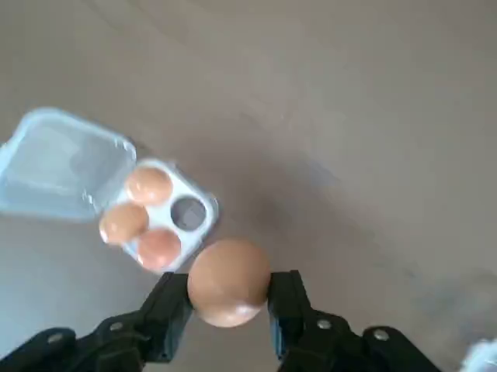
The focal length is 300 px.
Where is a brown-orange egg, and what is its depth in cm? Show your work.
Pixel: (125, 221)
Endpoints: (100, 233), (146, 211)
Size in the image = sqrt((146 - 100)^2 + (233 - 211)^2) = 51 px
Real size: about 5.0 cm
Depth = focal length * real size / size in the image = 300 * 5.0 / 51 = 29.4 cm
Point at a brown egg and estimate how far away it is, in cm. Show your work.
Pixel: (230, 274)
Endpoints: (229, 239), (229, 326)
Size in the image = 326 - 239 = 87 px
Real size: about 3.6 cm
Depth = focal length * real size / size in the image = 300 * 3.6 / 87 = 12.4 cm
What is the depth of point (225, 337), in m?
0.37
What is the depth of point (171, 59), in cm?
33.2
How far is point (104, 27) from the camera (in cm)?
33.8
